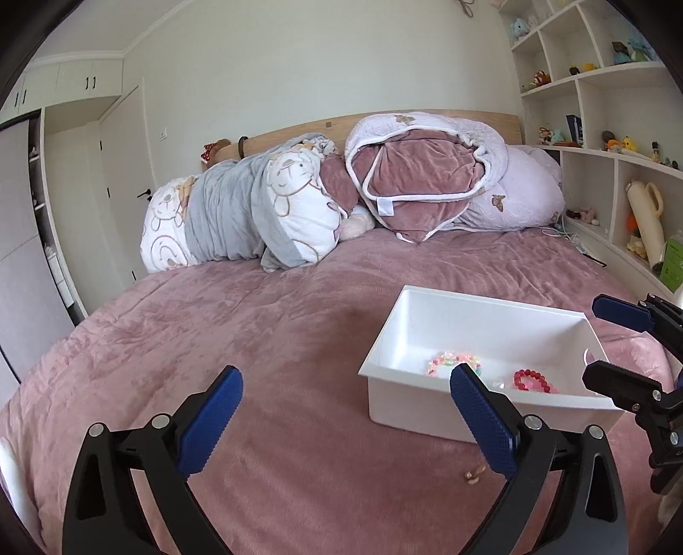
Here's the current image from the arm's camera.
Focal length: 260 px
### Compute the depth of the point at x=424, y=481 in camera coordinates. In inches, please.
8.1

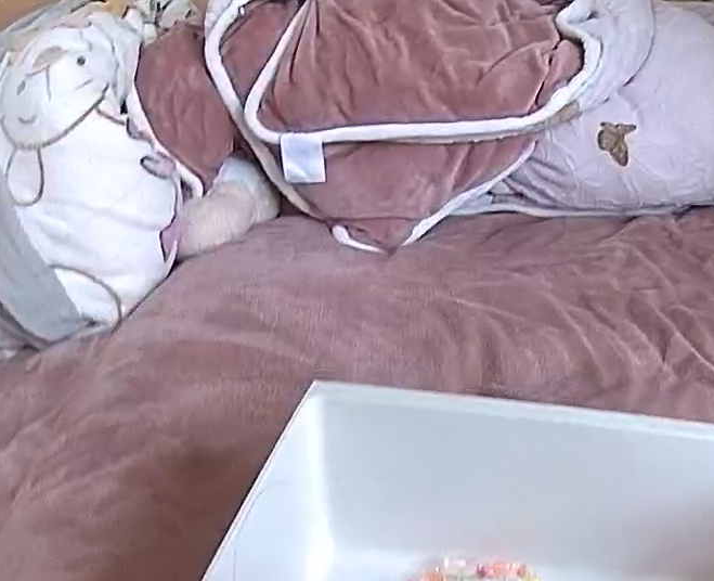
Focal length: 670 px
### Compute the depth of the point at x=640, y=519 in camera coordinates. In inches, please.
12.2

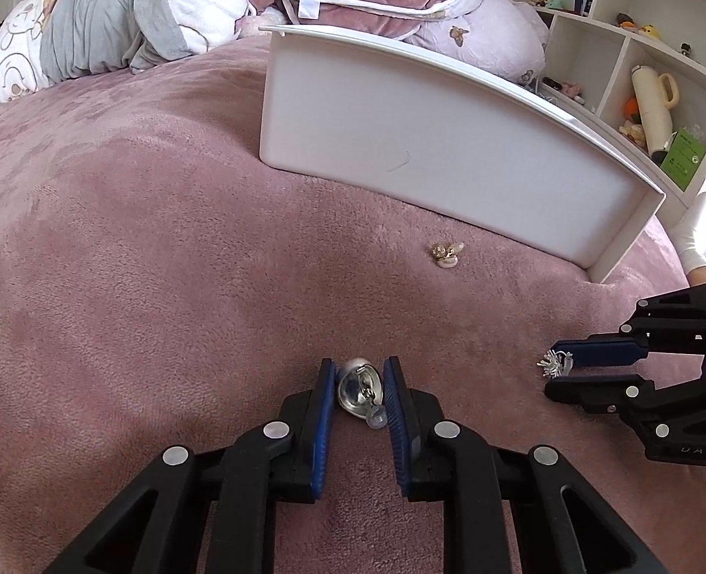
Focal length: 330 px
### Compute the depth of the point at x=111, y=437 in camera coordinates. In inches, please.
2.7

